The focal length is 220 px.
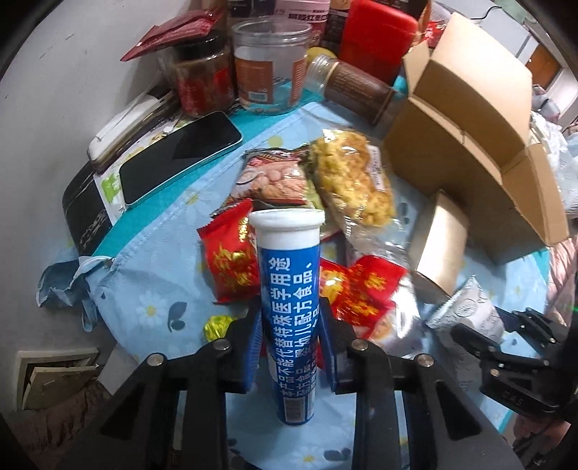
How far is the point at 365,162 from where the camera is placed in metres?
0.158

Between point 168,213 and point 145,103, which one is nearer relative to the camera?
point 168,213

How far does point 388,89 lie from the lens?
0.635ft

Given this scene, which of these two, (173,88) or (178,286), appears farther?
(173,88)

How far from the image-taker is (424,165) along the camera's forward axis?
0.178 metres

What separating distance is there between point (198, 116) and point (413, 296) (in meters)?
0.290

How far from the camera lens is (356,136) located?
0.164 metres

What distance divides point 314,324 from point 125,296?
0.548ft

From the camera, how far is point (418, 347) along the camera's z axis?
0.127m

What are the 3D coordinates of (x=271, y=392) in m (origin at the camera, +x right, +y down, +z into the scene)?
(-0.013, 0.115, 0.145)

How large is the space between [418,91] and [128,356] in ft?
1.797

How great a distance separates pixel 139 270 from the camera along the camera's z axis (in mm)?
161

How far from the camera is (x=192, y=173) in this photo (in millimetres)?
197

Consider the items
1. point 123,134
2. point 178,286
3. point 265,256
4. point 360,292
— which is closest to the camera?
point 265,256

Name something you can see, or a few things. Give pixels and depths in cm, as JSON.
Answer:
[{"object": "blue tube", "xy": [292, 289], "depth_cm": 8.6}, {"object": "peanut packet", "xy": [278, 181], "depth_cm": 14.6}]

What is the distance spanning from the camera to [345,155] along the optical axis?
15.4 cm

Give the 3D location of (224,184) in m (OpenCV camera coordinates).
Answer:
(-0.058, -0.055, 0.194)

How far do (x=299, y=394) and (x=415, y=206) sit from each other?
0.210 m
